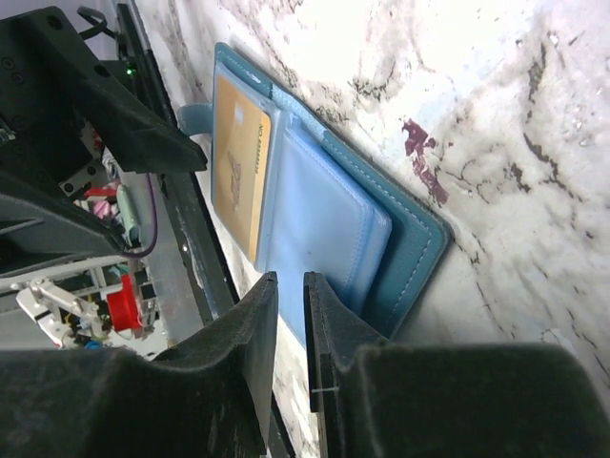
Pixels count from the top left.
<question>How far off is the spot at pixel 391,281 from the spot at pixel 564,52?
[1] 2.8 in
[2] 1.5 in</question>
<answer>1</answer>
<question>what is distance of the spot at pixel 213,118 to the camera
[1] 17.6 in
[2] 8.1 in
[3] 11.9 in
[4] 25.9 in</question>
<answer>2</answer>
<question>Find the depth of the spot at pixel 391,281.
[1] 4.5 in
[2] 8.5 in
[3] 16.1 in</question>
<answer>1</answer>
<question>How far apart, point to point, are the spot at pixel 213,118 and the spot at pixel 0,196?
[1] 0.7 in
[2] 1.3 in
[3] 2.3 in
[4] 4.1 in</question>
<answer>4</answer>
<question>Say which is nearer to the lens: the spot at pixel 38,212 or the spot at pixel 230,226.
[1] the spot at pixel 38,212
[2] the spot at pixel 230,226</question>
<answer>1</answer>
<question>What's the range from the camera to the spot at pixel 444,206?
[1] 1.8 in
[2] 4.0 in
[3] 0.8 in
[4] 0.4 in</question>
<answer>2</answer>
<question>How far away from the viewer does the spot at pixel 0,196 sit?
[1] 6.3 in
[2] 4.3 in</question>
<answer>1</answer>
